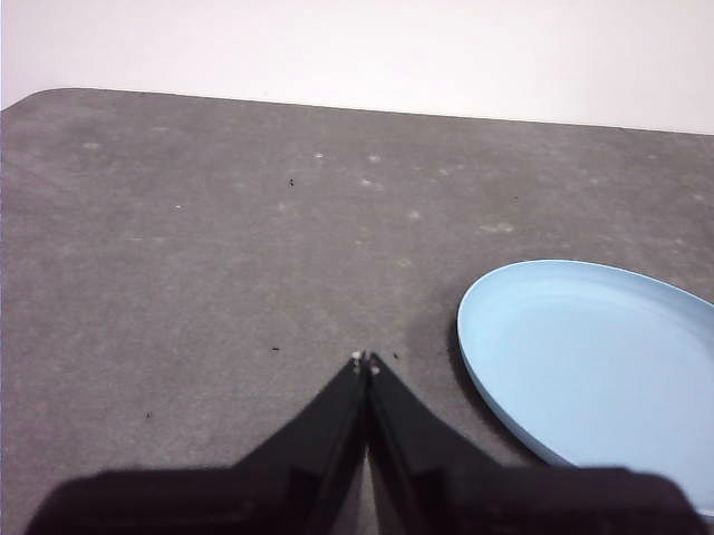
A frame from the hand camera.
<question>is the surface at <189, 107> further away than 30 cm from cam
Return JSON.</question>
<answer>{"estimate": true}</answer>
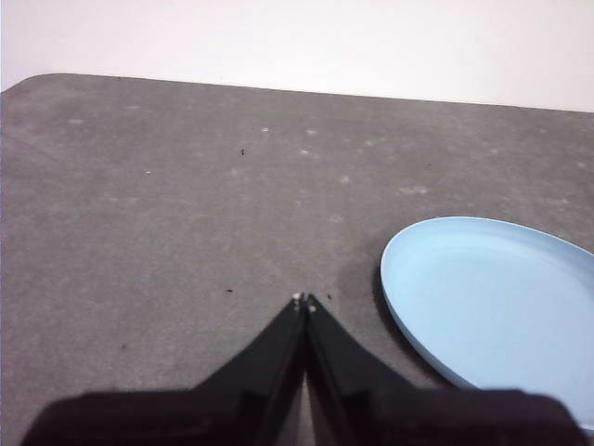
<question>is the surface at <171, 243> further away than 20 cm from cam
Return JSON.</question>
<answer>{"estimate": true}</answer>
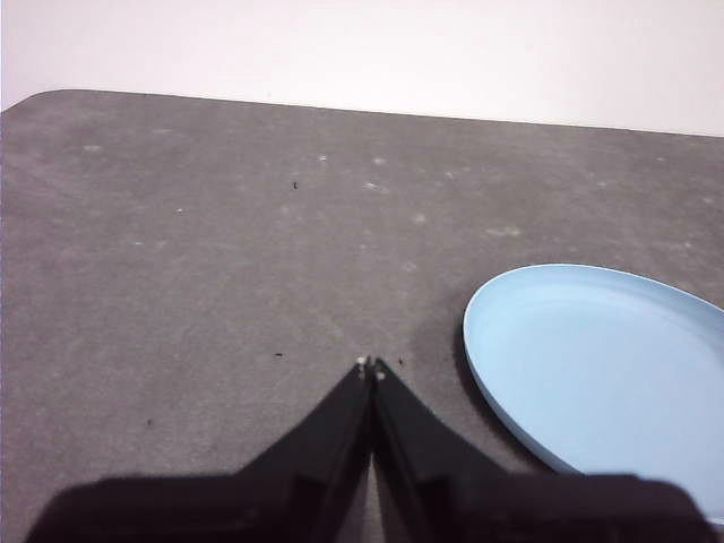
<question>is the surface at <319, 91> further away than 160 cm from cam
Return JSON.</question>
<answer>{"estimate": false}</answer>
